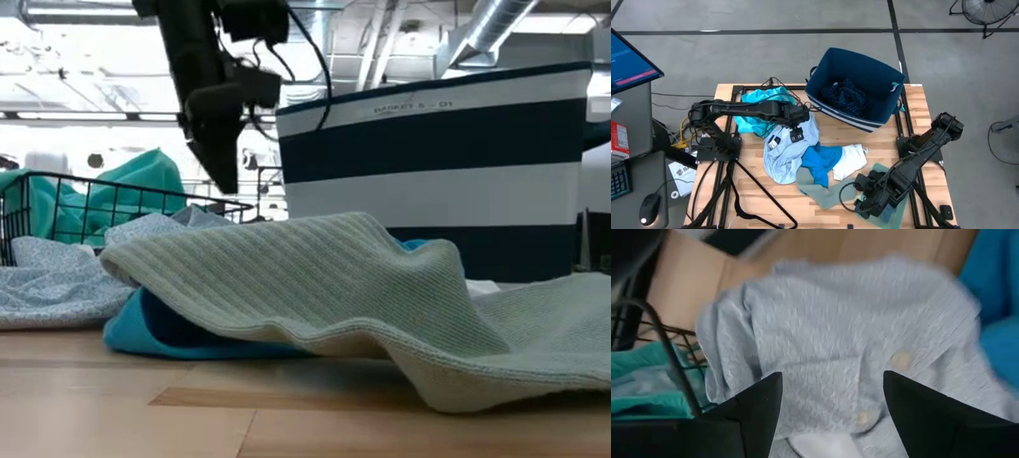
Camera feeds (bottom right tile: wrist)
What depth does the camera see the shirt near (827,349) at (inches)? 5.9
